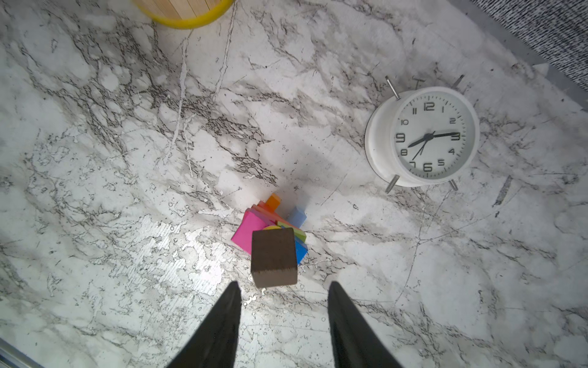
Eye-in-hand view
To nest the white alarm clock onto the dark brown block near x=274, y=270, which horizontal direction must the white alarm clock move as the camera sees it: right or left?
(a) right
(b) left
b
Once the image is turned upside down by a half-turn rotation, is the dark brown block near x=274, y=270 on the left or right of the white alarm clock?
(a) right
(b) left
a
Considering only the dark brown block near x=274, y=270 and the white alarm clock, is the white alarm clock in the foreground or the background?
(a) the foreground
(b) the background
b
